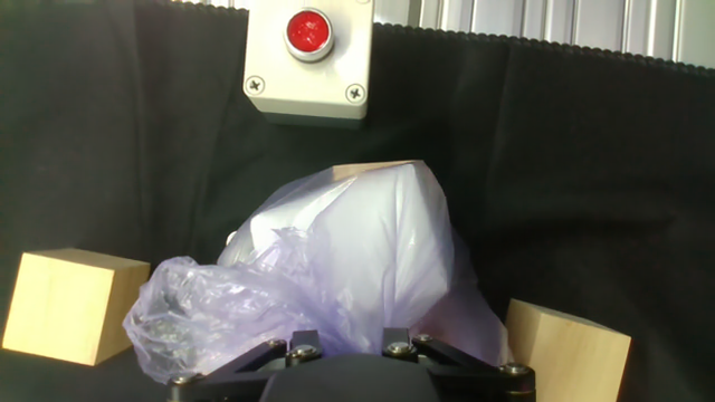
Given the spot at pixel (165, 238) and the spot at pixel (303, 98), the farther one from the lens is the spot at pixel (165, 238).
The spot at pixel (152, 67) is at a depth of 14.6 inches.
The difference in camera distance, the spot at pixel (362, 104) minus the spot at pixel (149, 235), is -2.7 inches.
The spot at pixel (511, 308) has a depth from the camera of 14.1 inches.
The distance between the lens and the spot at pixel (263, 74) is 11.5 inches.
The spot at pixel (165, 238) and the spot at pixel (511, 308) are 9.9 inches apart.
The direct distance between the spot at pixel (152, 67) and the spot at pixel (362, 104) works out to 6.9 inches.
